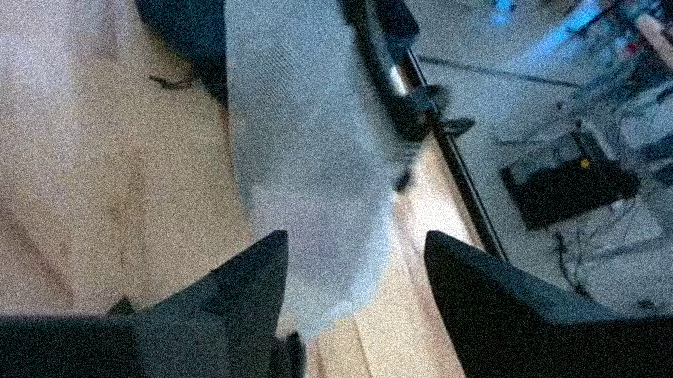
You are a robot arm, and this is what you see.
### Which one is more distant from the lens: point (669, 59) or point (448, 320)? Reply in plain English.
That's point (669, 59).

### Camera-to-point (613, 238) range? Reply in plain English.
Depth: 91.7 in.

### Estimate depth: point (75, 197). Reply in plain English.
Its depth is about 11.4 in.

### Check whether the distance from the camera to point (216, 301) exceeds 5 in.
No

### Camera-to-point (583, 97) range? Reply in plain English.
97.1 in or so.

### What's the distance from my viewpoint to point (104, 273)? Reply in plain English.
Depth: 10.9 in.

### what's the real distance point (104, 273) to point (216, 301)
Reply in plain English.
About 10.9 in, straight-line.

